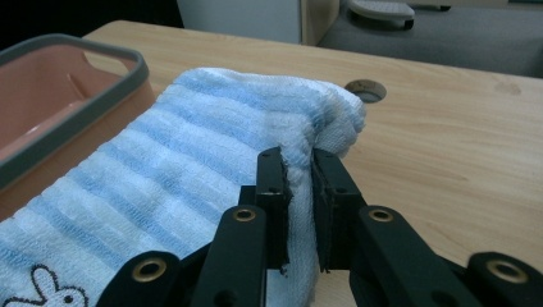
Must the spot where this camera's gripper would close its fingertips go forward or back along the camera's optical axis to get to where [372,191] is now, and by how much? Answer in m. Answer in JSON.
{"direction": "forward", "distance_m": 0.126}

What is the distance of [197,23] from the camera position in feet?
5.139

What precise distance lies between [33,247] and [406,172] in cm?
25.4

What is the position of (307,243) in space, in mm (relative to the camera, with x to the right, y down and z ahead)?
(11, 28, 86)

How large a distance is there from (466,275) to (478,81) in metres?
0.355

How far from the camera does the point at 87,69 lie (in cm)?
33.9

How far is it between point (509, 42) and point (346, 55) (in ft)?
5.056

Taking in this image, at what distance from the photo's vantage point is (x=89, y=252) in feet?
0.288

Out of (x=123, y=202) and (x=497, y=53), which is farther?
(x=497, y=53)

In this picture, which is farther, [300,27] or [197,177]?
[300,27]

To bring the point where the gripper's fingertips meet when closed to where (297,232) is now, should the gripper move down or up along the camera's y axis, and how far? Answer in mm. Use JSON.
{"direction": "down", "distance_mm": 18}

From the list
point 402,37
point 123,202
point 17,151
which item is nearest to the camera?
point 123,202

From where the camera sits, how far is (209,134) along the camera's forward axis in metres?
0.125

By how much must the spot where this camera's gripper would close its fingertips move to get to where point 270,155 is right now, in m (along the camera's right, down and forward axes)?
(-0.009, -0.006, -0.015)

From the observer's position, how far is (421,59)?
1.374m

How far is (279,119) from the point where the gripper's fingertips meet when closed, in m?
0.022

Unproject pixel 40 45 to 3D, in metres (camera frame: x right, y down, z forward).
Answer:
(-0.272, -0.128, 0.326)

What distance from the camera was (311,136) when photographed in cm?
11.0

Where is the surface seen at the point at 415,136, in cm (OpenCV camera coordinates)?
(14.4, -1.7, 27.6)

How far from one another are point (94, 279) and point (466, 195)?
258mm

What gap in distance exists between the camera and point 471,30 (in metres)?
1.512

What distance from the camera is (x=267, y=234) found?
2.60 inches

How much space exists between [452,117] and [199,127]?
0.902 feet

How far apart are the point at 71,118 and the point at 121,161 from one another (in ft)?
0.427

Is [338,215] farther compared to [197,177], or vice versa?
[197,177]

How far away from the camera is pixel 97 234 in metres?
0.091

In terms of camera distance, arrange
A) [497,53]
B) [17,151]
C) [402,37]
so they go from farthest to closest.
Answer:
[402,37] > [497,53] > [17,151]
